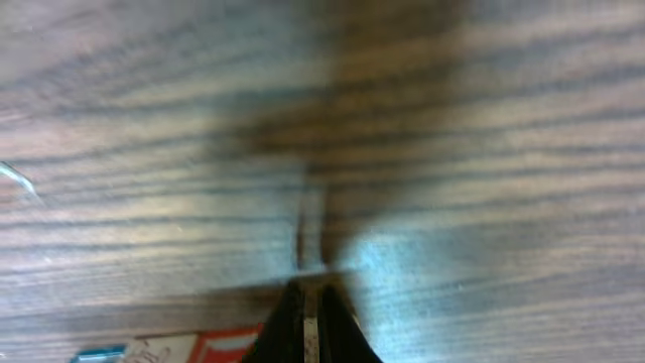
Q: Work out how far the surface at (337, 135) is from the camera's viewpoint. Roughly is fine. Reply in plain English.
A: Looking through the camera, the surface at (337, 135) is about 0.08 meters away.
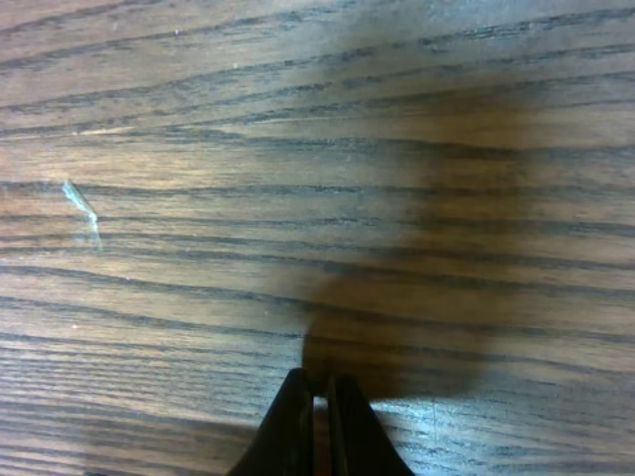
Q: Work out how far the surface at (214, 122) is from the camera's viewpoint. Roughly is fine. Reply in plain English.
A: Looking through the camera, the surface at (214, 122) is about 0.09 meters away.
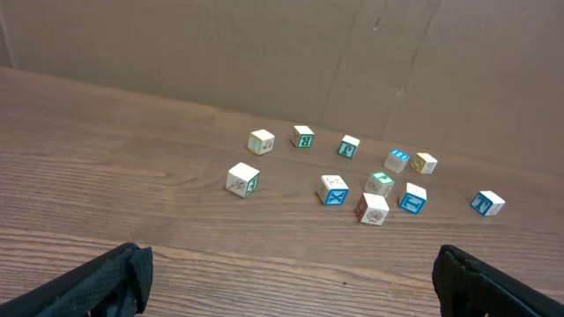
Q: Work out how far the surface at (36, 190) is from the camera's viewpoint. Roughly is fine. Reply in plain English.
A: Looking through the camera, the surface at (36, 190) is about 0.30 meters away.
